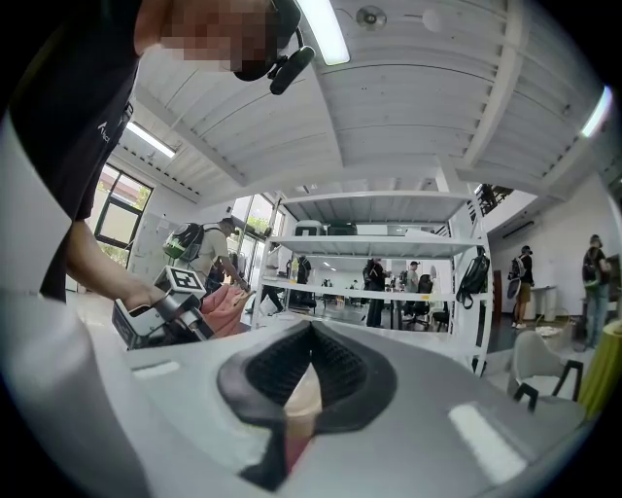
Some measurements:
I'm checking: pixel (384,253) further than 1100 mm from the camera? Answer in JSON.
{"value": true}
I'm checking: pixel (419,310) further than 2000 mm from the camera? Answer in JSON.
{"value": true}
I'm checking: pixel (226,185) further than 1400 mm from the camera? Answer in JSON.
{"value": true}
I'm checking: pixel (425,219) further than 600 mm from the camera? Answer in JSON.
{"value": true}
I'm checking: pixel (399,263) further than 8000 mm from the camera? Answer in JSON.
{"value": false}
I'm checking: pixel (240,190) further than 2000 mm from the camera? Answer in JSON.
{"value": true}
